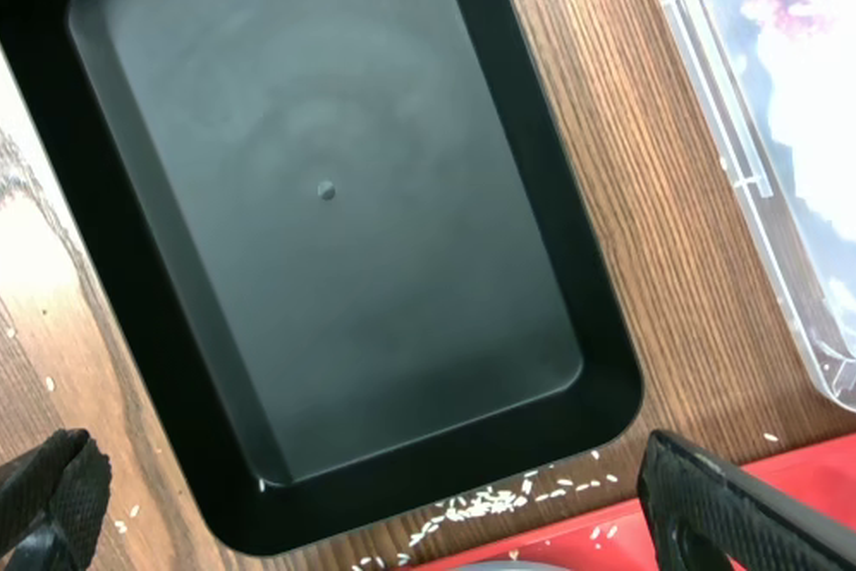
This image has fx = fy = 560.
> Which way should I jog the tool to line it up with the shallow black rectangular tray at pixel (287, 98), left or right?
left
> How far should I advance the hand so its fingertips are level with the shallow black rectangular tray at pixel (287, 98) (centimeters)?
18.8 centimeters
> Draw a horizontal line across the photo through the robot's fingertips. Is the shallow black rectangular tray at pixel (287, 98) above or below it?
above
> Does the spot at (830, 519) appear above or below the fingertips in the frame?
below
